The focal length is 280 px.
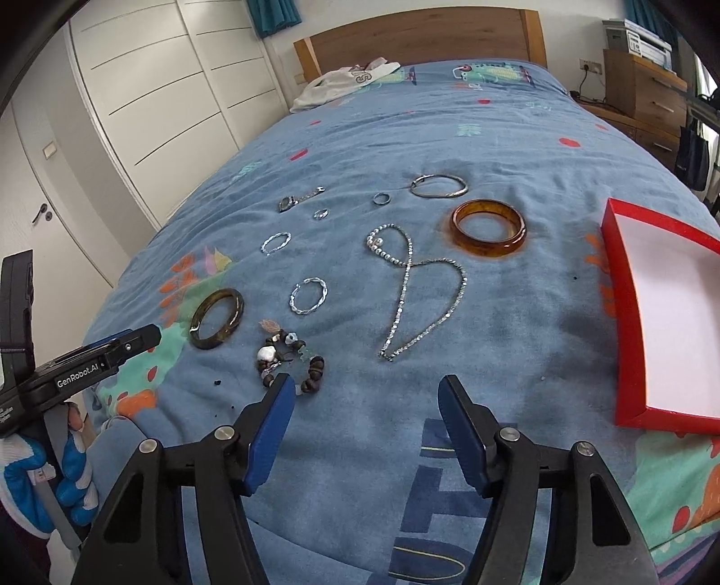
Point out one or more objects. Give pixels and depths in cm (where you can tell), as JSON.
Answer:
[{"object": "silver chain necklace", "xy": [413, 287]}, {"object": "thin hoop", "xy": [439, 185]}, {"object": "watch", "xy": [293, 202], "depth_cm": 37.3}, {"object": "amber bangle", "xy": [488, 228]}, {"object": "empty red box", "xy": [630, 315]}]

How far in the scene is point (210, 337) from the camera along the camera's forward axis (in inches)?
10.14

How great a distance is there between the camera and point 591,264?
175 millimetres

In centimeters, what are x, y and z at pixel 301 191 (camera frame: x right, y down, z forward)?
(-10.0, -17.7, 39.2)

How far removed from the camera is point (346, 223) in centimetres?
30.6

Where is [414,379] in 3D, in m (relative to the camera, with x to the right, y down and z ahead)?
(0.031, 0.047, 0.174)

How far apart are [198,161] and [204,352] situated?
1319mm

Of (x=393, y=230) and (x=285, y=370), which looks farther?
(x=393, y=230)

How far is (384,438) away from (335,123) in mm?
792

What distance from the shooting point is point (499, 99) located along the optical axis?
0.603m

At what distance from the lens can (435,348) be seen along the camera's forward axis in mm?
183

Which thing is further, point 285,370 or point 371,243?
point 371,243

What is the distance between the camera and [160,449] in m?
0.057

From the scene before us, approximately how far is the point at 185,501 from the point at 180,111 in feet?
5.015

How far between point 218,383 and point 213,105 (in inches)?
62.80

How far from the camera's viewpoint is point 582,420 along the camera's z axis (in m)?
0.122

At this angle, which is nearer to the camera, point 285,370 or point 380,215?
point 285,370

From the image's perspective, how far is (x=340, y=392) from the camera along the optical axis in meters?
0.182
